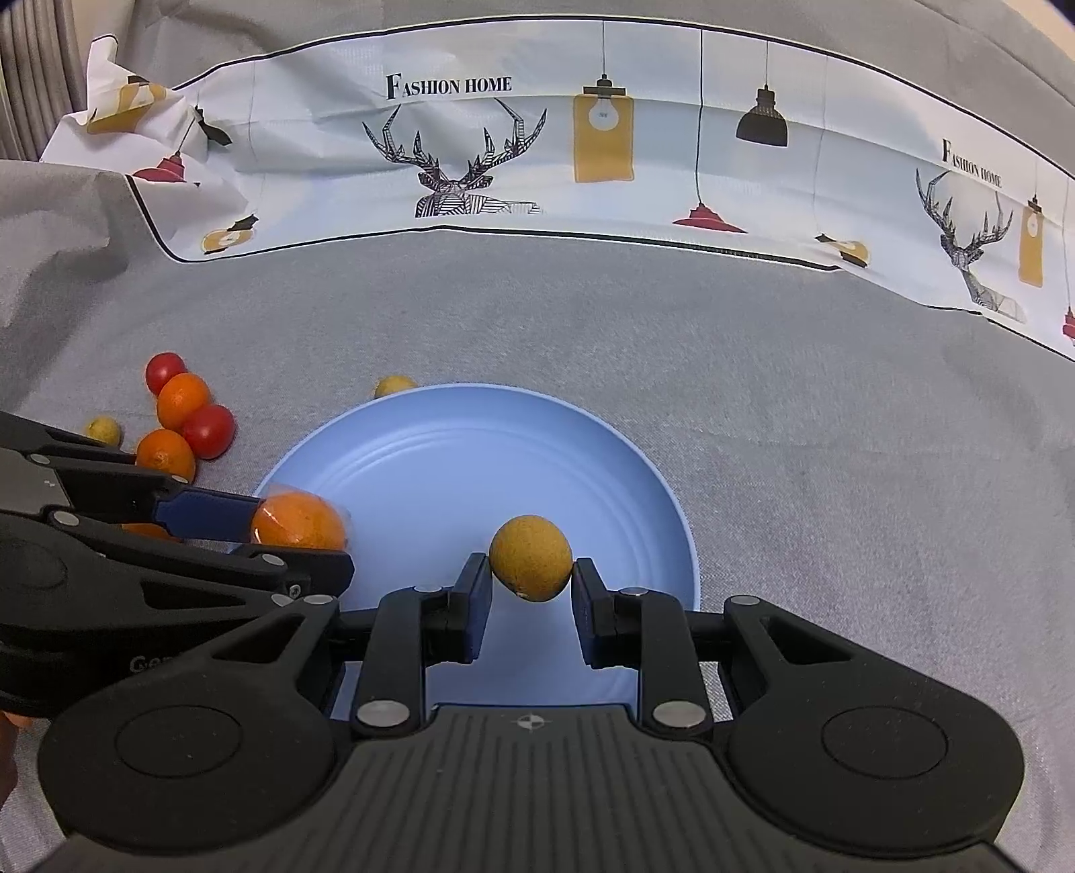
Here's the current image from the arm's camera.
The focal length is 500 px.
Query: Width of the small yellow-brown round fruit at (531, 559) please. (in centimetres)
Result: 2.5
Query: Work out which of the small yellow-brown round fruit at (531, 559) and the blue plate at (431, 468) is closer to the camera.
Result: small yellow-brown round fruit
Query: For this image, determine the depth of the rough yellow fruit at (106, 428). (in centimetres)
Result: 24.0
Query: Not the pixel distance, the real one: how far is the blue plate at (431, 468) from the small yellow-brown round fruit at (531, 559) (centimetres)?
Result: 12.2
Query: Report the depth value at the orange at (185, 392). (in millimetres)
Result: 248
